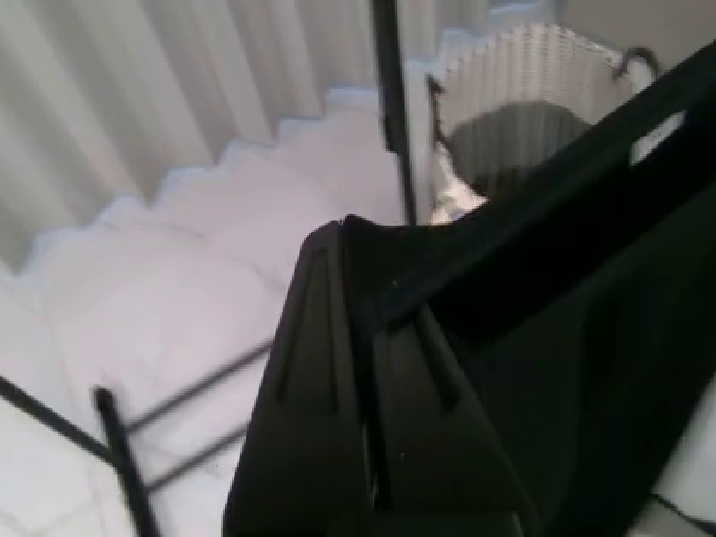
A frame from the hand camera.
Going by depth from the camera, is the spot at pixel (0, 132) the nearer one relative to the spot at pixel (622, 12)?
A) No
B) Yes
B)
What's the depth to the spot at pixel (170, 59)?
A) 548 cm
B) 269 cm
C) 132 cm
C)
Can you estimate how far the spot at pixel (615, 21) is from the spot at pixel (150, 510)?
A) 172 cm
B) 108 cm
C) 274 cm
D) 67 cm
A)
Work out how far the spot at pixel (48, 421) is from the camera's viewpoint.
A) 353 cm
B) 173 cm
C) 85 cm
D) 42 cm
C)
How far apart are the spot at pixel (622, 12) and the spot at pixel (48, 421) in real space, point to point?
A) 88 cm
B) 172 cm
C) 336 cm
B)
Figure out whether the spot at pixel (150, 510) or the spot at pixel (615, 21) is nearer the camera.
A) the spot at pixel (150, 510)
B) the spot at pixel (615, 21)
A)
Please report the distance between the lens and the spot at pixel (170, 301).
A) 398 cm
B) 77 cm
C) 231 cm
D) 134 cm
D)
